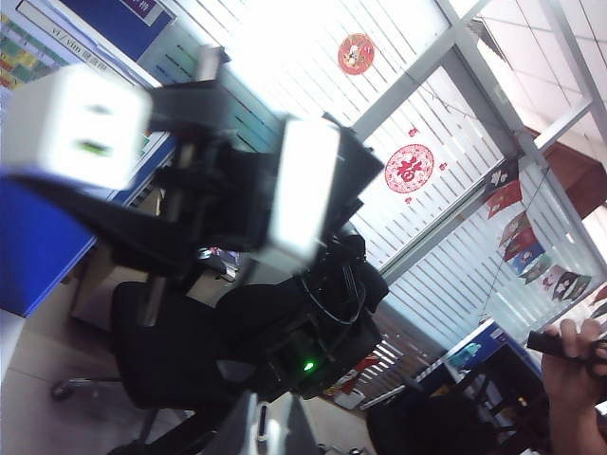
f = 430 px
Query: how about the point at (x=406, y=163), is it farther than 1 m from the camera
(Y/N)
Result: Y.
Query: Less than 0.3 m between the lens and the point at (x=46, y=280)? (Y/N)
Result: N.
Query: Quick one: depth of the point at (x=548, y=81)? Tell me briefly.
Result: The depth at the point at (x=548, y=81) is 2.63 m.
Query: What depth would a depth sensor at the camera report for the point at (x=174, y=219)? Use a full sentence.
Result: In camera coordinates, the point at (x=174, y=219) has a depth of 0.23 m.
